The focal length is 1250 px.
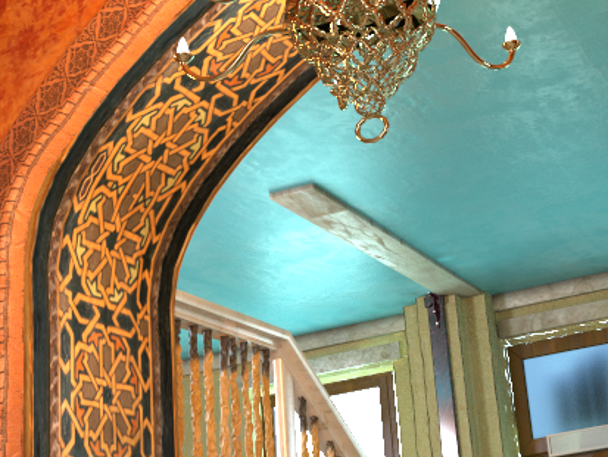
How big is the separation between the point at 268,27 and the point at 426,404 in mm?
6952

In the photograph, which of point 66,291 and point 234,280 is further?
point 234,280

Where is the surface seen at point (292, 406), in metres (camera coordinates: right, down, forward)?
(-0.02, 1.03, 7.39)

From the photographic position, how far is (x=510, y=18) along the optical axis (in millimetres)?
6719

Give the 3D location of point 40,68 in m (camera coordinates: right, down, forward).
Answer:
(-1.10, -0.68, 5.48)

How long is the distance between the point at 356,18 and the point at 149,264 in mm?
2555

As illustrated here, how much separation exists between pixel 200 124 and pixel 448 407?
6584 millimetres

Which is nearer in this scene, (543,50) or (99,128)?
(99,128)

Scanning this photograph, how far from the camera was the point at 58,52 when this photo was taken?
5.46 m

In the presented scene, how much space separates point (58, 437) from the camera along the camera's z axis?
17.2ft

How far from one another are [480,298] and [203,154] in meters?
6.67

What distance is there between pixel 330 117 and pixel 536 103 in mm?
1317

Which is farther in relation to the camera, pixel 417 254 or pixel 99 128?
pixel 417 254

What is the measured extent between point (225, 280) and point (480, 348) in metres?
2.69

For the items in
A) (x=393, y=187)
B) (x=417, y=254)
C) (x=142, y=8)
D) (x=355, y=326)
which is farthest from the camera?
(x=355, y=326)

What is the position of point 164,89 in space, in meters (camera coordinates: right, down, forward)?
(-0.60, -0.61, 5.58)

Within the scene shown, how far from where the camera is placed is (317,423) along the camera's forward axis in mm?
7733

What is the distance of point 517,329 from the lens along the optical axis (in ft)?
40.3

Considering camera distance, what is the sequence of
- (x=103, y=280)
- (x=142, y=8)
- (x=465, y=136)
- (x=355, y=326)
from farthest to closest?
1. (x=355, y=326)
2. (x=465, y=136)
3. (x=103, y=280)
4. (x=142, y=8)

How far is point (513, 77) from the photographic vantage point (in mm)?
7464

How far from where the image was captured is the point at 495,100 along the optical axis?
7788mm

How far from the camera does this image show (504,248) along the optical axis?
35.9ft

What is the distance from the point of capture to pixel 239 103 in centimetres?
598
